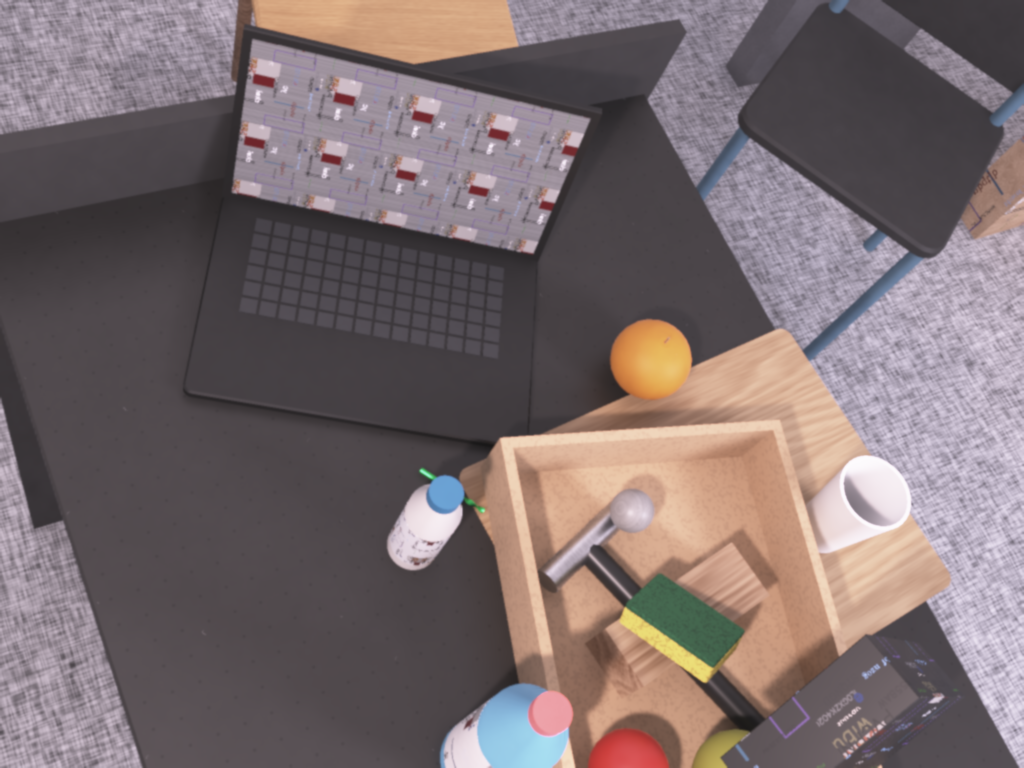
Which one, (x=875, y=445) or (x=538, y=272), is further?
(x=875, y=445)

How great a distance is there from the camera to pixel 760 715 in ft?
3.585

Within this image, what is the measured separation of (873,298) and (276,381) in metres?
1.429

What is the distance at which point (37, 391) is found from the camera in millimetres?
1064

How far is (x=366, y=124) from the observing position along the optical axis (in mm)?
1120

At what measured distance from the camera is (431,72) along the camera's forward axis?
1.075 meters

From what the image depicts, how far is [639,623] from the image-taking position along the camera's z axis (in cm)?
104.1

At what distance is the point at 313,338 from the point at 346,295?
6.1 centimetres

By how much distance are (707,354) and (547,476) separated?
0.830 ft

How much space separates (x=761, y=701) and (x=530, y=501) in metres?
0.294

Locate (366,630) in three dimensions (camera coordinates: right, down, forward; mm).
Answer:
(-132, 223, 1053)

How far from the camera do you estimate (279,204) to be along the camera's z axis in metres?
1.200

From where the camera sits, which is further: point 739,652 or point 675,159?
point 675,159

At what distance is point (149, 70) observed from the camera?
7.609ft

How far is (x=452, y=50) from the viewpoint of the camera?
1950 millimetres

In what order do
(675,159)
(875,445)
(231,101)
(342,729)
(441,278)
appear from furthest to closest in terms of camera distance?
(875,445) → (675,159) → (441,278) → (231,101) → (342,729)

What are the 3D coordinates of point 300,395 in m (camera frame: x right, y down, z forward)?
(-0.204, 0.011, 1.120)
